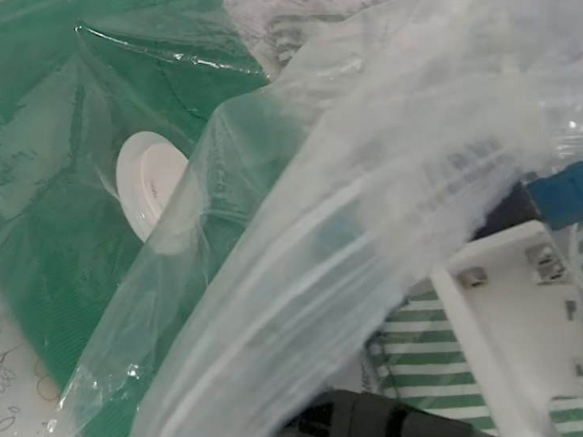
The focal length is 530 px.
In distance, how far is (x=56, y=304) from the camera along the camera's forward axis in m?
0.22

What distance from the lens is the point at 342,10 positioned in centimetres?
38.7

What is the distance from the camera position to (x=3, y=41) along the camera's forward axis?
0.810ft

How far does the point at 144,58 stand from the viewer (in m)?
0.29
